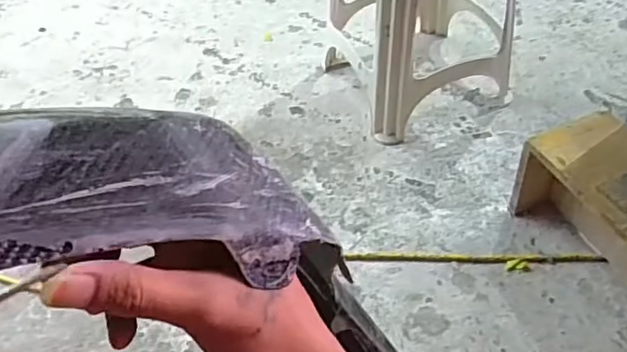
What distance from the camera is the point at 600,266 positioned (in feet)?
3.410

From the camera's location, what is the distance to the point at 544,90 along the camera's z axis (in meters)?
1.423

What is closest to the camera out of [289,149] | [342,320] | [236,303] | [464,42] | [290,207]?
[236,303]

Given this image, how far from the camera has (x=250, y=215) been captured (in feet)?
0.882

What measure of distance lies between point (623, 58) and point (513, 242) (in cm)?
72.7

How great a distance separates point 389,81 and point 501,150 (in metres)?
0.294

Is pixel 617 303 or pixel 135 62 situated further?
pixel 135 62

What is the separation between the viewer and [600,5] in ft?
5.520

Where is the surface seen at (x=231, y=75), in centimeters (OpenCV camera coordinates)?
(-21.5, -26.5, 151.2)

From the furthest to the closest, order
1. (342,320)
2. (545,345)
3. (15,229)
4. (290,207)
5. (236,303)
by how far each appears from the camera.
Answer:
(545,345), (342,320), (290,207), (236,303), (15,229)

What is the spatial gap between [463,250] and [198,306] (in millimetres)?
898

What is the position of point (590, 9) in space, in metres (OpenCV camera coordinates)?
(0.815, -0.493, 1.668)

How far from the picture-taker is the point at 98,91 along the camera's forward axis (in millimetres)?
1485

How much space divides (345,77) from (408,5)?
0.381 m

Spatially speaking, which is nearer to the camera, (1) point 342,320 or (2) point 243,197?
(2) point 243,197

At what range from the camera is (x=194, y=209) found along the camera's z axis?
0.258 m

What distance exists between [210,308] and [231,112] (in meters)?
1.176

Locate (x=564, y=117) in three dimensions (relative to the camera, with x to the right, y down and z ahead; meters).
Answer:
(0.571, -0.135, 1.306)

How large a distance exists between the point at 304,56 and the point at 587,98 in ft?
2.345

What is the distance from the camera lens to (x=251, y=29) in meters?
1.664

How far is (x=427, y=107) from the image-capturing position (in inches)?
55.27

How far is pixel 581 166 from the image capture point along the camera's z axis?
36.98 inches

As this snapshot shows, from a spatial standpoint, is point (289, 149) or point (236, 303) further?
point (289, 149)
